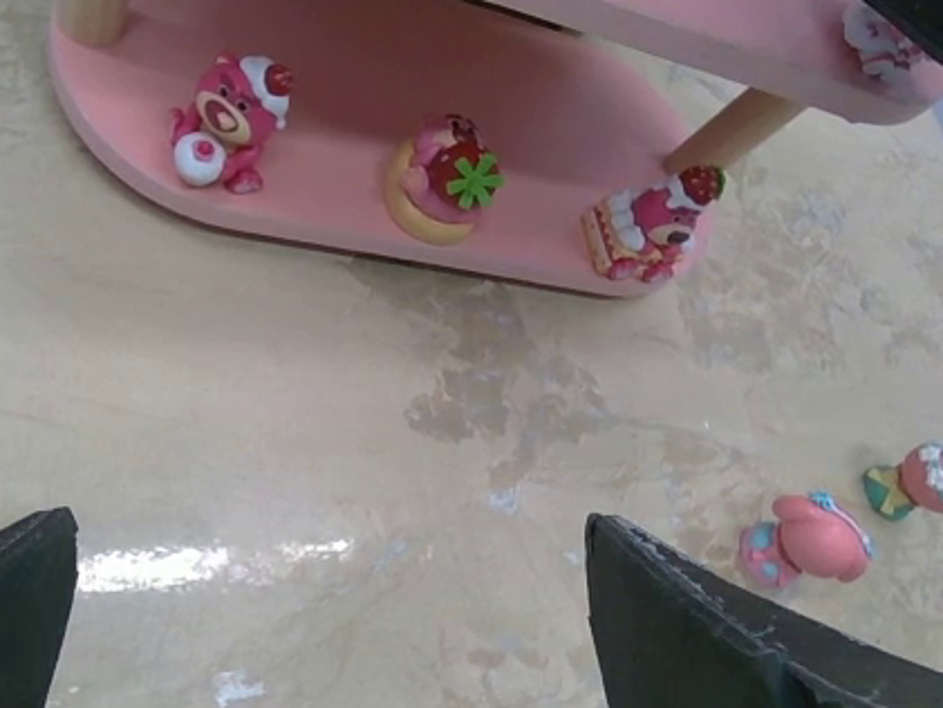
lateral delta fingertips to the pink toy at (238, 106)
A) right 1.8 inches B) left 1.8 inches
B)
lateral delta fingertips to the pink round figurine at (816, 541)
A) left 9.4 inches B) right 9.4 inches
B)
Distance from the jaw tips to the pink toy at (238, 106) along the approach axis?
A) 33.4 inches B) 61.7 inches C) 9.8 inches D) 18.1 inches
C)
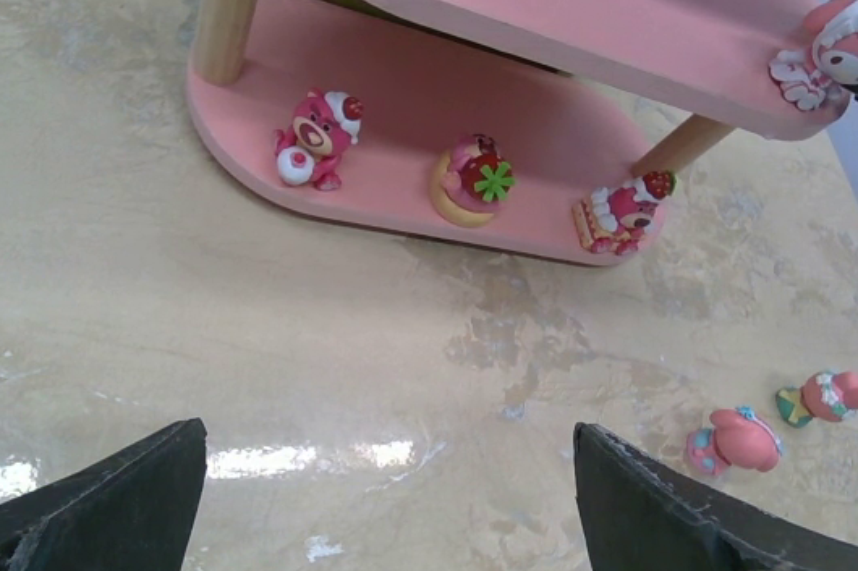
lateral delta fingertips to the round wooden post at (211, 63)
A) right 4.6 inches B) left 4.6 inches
B)
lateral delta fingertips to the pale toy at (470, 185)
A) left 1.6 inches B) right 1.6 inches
B)
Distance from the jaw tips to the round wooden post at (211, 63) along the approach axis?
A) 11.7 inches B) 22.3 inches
A)
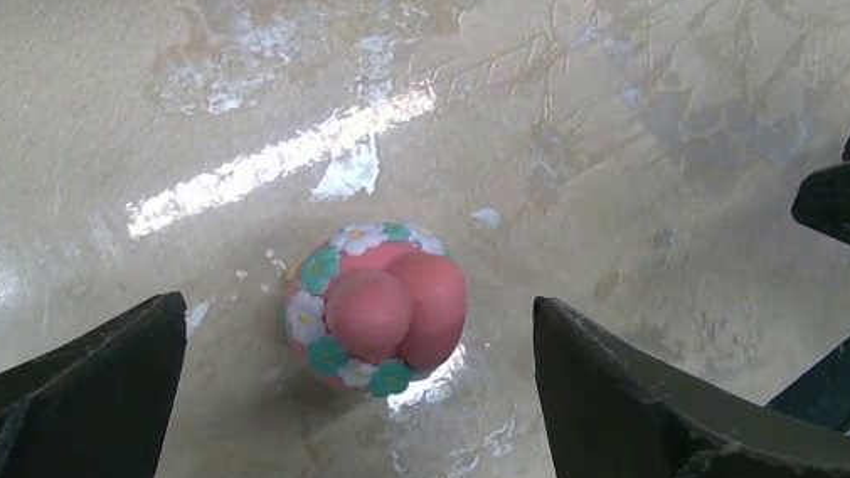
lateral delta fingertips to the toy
Right 0.2 inches
